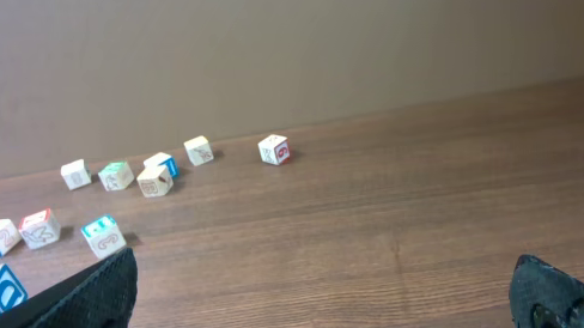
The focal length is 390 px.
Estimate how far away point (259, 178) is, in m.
0.511
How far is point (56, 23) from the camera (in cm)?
55.5
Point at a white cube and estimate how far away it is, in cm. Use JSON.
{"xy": [38, 225], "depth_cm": 44.6}
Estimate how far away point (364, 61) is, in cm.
60.3
